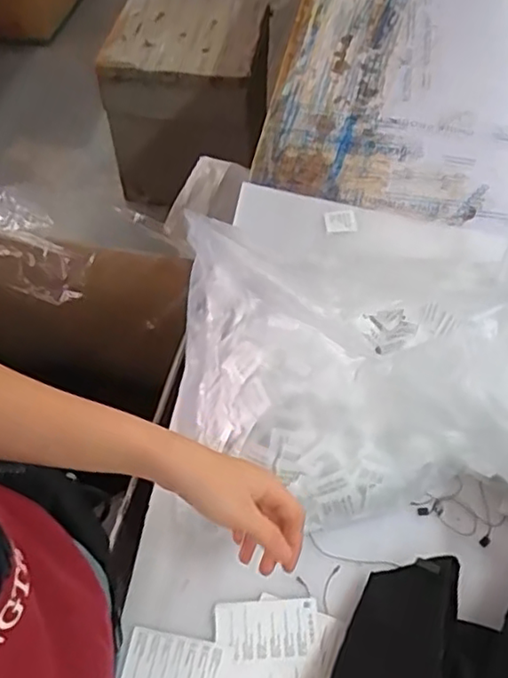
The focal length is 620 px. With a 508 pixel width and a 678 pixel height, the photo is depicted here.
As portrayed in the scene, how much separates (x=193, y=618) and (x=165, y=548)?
0.215ft

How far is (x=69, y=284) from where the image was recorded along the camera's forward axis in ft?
3.335

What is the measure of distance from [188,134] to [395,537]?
4.182 feet

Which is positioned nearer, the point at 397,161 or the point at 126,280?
the point at 397,161

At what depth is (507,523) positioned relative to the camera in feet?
1.988

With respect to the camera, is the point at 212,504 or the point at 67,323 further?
the point at 67,323

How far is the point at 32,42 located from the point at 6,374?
2.473 m

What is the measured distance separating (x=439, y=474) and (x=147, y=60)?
135.3 cm

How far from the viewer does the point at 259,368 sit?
0.616 metres

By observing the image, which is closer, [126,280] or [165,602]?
[165,602]

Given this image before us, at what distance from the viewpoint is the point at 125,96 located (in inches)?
62.68

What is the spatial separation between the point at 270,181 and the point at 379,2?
1.912 feet

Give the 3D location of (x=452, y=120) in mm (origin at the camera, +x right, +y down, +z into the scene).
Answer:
(309, -341, 962)

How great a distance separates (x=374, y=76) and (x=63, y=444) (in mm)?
852

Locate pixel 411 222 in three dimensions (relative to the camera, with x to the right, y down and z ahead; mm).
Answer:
(216, -160, 851)

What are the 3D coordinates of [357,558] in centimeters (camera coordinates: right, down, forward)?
(9.6, 20.3, 58.2)

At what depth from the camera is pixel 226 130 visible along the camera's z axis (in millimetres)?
1573

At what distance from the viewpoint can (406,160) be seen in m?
0.916

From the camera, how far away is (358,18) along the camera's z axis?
1.134 meters

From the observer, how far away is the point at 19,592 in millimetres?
276

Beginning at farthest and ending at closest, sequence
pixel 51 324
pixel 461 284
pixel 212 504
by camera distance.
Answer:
pixel 51 324
pixel 461 284
pixel 212 504

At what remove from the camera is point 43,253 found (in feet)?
3.346

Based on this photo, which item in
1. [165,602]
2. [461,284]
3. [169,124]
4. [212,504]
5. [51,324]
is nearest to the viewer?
[212,504]
